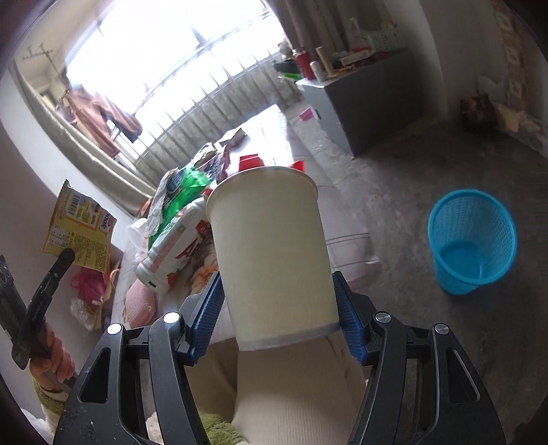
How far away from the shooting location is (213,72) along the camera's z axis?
1501 mm

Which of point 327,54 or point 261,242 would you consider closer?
point 261,242

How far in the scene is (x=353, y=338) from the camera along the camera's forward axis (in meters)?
0.08

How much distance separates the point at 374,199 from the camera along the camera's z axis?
0.78 meters

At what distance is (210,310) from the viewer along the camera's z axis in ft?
0.30

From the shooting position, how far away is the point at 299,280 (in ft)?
0.29

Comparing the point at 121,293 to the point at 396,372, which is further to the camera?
the point at 121,293

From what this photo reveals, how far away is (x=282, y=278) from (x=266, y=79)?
214.4 cm

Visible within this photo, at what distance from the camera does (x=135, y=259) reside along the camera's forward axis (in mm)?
490

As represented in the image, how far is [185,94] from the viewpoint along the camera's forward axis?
157.3 centimetres

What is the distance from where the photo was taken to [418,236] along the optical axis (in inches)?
24.05

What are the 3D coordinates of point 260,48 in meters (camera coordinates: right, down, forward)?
(-0.196, -1.631, 1.422)

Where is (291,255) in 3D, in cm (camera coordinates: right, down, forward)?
(0.4, 1.3, 9.1)

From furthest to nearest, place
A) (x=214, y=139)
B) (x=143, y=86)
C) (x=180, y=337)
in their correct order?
(x=214, y=139) > (x=143, y=86) > (x=180, y=337)

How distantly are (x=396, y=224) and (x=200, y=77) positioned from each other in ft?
6.49

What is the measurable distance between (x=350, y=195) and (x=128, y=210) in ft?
4.48

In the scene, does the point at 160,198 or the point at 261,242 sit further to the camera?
the point at 160,198

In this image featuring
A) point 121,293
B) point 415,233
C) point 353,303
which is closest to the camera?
point 353,303

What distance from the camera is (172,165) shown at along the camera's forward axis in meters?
2.05

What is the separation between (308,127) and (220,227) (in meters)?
1.40

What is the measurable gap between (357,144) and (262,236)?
38.94 inches

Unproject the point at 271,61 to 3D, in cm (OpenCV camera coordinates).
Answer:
(-9.8, -155.1, 154.5)

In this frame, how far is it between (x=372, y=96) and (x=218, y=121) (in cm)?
160.8
